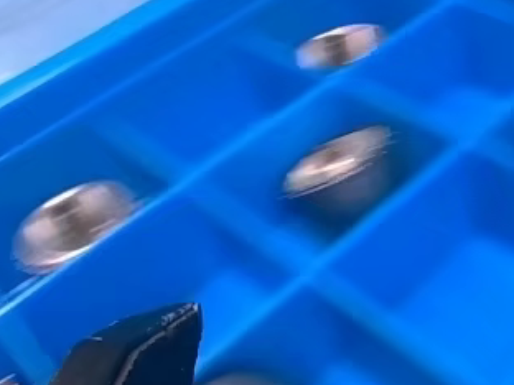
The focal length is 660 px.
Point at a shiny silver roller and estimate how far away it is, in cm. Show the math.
Location: (73, 221)
Edge pixels: (17, 258), (123, 188)
Size in pixels = √((123 − 17)² + (258 − 188)²) = 127 px
Actual size ≈ 3.5 cm
Depth = focal length × actual size ÷ size in pixels = 660 × 3.5 ÷ 127 = 18.2 cm
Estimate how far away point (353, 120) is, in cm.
19.1
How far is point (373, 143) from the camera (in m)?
0.18
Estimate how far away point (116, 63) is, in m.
0.19
